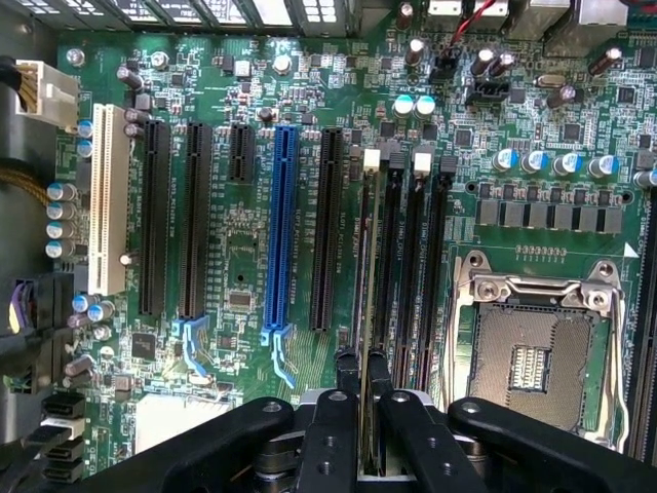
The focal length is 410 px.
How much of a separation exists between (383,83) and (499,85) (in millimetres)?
49

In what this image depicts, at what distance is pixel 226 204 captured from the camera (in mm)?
190

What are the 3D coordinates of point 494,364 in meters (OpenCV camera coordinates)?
(0.075, 0.051, 0.182)

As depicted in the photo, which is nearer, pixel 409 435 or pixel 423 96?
pixel 409 435

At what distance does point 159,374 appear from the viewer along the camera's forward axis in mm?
199

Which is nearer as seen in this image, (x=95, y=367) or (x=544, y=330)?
(x=544, y=330)

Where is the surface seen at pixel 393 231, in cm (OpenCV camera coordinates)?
(2.9, -0.9, 18.0)

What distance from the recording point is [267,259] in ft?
0.615

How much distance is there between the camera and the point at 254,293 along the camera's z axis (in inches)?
7.55

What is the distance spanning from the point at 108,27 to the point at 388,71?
13.2cm

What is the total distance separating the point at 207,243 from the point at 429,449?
0.141 m

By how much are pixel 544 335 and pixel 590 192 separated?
66 mm

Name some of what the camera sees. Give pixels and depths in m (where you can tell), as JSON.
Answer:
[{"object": "CPU socket", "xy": [533, 348], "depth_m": 0.180}, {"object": "ram", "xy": [373, 258]}]

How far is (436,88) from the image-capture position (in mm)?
179

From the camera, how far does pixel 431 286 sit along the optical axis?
7.13 inches

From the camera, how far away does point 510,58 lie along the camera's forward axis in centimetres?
16.3

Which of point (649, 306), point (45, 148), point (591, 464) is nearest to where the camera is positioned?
point (591, 464)

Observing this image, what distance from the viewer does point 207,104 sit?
188 mm
